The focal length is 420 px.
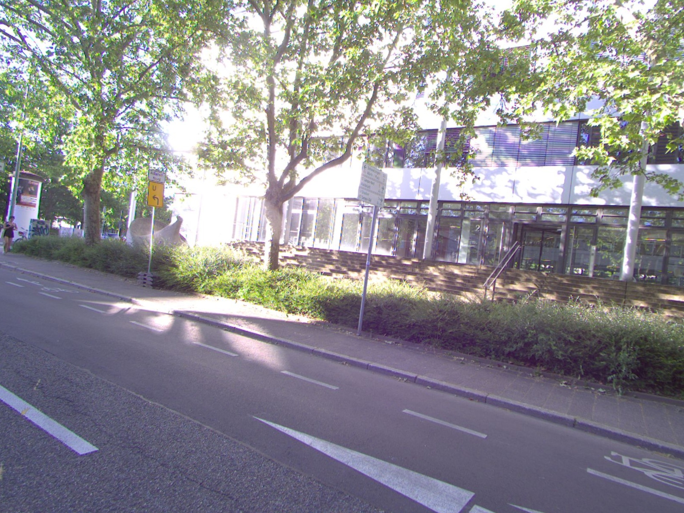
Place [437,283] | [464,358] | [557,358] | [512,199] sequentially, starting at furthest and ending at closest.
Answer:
[512,199], [437,283], [464,358], [557,358]

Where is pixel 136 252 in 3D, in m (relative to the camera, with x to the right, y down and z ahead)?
(-6.96, -0.12, 14.67)

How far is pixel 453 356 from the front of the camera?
8.13 m

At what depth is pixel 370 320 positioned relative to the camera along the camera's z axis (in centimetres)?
936

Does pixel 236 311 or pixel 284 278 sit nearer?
pixel 236 311

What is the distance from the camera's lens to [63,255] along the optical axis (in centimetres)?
1739

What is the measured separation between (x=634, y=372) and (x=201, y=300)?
33.1ft

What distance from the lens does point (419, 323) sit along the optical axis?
870 centimetres

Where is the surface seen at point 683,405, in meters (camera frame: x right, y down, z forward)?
(5.15, 2.16, 6.08)

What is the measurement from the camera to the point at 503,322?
786 centimetres

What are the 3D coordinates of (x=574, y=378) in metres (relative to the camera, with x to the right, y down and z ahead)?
(3.99, 2.00, 7.01)

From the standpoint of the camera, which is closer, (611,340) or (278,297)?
(611,340)

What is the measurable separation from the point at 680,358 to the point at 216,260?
37.4 ft

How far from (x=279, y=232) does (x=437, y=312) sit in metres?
5.20

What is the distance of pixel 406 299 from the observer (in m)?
10.0

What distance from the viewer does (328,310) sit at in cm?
1006

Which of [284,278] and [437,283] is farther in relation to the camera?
[437,283]

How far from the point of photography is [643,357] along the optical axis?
21.2 feet

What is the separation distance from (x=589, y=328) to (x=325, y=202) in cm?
2629

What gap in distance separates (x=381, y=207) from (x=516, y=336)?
149 inches

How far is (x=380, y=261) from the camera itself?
61.3ft

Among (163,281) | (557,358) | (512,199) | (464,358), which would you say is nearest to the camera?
(557,358)

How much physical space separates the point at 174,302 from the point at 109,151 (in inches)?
403
